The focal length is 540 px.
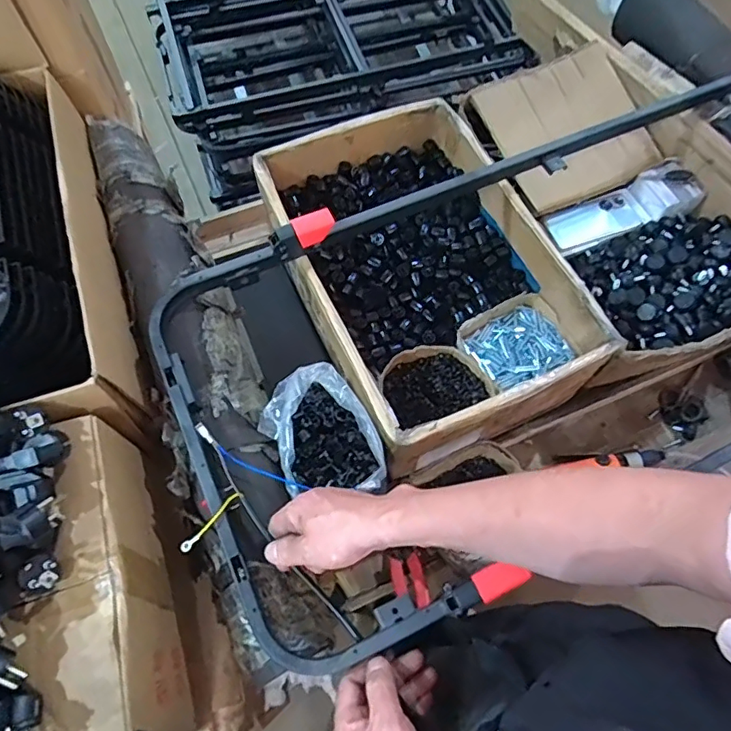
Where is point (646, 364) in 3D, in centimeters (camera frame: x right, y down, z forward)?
(40.3, -0.1, 78.0)

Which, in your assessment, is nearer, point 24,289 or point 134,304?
point 24,289

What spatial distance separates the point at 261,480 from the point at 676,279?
0.706 metres

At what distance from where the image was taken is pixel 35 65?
782 millimetres

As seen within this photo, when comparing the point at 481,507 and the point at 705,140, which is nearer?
the point at 481,507

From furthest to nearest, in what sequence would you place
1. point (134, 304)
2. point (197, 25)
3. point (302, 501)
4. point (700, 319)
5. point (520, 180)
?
point (197, 25), point (520, 180), point (700, 319), point (134, 304), point (302, 501)

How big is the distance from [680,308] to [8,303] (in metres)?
0.905

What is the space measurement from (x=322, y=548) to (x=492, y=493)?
0.167 meters

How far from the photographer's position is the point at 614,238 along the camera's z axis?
0.930 m

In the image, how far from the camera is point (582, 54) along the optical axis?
1.011m

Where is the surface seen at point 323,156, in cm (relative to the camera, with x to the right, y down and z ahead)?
(-7.1, -35.3, 91.6)

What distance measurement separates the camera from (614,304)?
0.833m

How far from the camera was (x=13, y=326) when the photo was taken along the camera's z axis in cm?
59.4

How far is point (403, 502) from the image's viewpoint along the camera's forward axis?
1.623 ft

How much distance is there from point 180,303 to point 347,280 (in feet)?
0.930

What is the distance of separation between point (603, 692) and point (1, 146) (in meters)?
0.856

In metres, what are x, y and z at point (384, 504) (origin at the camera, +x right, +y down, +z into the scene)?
(0.018, 0.128, 0.503)

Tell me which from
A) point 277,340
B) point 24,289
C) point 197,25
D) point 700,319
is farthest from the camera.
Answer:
point 197,25

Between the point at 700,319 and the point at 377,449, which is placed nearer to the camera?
the point at 377,449

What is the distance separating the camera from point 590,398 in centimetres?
90.3

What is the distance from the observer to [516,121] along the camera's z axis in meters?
1.017

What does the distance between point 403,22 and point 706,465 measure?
2.268 metres

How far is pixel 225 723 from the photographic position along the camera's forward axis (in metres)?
0.697
